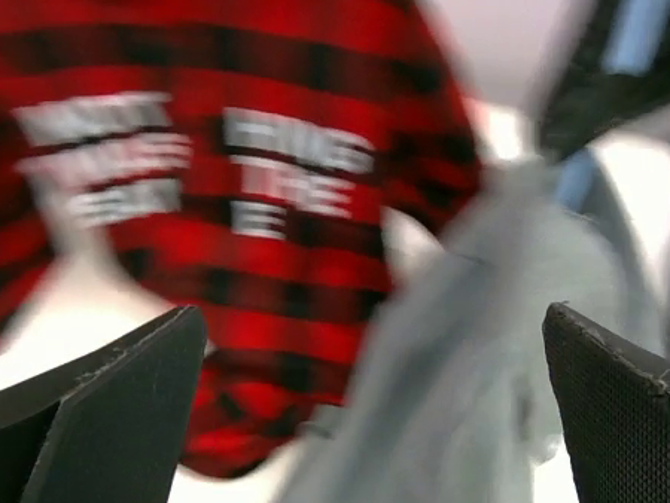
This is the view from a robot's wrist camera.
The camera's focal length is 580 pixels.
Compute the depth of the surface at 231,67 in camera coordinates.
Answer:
about 0.475 m
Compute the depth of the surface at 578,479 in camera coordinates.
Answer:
about 0.123 m
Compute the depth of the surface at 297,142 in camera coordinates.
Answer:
about 0.502 m
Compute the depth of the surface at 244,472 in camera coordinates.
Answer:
about 0.509 m
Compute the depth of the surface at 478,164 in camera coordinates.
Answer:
about 0.502 m
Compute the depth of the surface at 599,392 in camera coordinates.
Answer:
about 0.109 m
